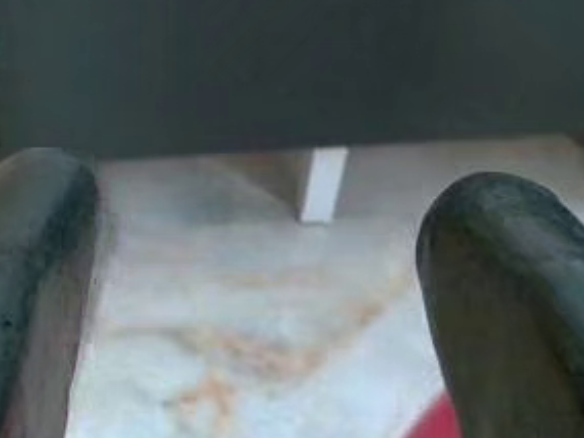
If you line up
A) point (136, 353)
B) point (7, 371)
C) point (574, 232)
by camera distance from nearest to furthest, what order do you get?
point (7, 371) < point (574, 232) < point (136, 353)

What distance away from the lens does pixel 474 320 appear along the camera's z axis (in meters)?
0.09

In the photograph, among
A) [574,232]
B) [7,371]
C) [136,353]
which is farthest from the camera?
[136,353]

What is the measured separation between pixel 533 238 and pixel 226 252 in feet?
2.88

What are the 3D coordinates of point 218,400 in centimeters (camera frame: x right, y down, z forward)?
(-7.4, 17.9, 83.3)

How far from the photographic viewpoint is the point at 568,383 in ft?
0.23

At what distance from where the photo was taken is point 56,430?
83mm

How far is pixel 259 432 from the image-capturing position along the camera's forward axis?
32.13 inches

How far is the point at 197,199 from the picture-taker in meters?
1.01

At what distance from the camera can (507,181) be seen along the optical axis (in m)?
0.10

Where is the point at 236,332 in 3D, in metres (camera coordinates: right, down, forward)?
(-0.060, 0.119, 0.886)

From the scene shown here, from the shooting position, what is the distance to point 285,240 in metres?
0.98

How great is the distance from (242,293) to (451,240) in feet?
2.72

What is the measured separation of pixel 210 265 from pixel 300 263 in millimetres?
104

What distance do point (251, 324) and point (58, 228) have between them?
0.82m

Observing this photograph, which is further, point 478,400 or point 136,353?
point 136,353

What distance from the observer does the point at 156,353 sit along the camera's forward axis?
2.812 feet

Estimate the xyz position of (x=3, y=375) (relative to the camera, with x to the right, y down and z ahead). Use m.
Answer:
(-0.022, 0.012, 0.061)

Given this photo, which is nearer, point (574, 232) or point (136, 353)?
point (574, 232)

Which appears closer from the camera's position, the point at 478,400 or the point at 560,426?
the point at 560,426

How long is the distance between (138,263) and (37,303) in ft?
2.87

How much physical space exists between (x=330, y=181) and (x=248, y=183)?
0.405 ft

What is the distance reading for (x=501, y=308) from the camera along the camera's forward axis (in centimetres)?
8.5
